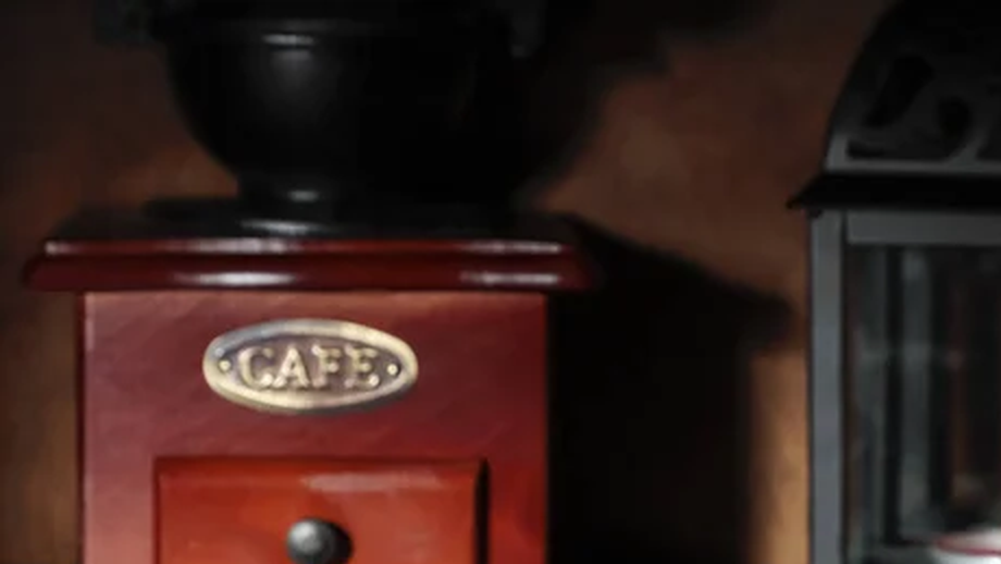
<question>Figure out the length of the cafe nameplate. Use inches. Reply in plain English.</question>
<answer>It measures roughly 1.9 inches.</answer>
